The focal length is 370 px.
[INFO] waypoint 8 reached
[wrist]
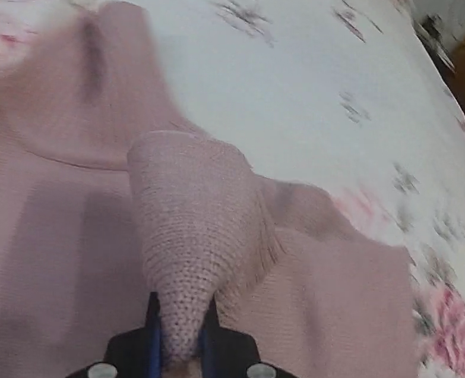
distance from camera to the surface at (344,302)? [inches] 10
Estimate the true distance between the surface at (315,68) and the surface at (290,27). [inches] 3
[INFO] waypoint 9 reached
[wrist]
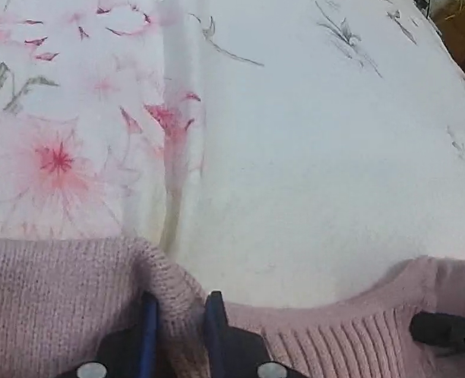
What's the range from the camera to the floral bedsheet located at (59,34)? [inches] 6
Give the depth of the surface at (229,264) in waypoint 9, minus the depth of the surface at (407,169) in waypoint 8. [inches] -10
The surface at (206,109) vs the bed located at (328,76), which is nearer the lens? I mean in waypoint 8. surface at (206,109)
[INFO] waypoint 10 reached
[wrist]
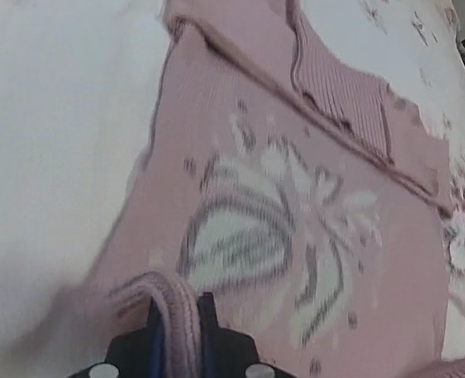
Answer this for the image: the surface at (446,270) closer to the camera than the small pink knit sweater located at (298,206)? no
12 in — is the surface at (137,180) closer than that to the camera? yes
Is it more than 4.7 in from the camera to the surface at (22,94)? yes
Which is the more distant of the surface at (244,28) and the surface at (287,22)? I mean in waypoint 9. surface at (287,22)
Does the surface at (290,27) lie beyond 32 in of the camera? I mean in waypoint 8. no
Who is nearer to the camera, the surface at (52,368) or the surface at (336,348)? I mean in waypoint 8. surface at (52,368)
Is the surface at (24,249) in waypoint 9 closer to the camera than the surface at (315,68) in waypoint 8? yes
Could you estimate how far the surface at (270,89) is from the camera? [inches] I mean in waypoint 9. 9
